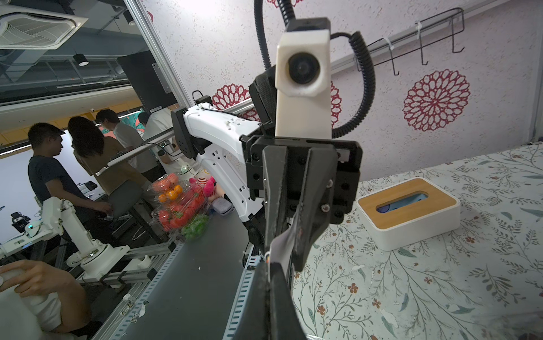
**Question:** From the camera, how far is the wooden lid at pixel x=408, y=209 in inches?
**Answer:** 16.9 inches.

**Question:** From the camera, how far is the spot at pixel x=386, y=83 in inches?
**Answer:** 23.2 inches.

**Question:** From the camera, how far is the spot at pixel x=356, y=248 in inches?
**Answer:** 18.3 inches.

**Question:** From the camera, how far is the spot at pixel x=456, y=62 in inches?
**Answer:** 21.0 inches.

**Question:** From the camera, how far is the spot at pixel x=167, y=72 in inches?
**Answer:** 27.0 inches.

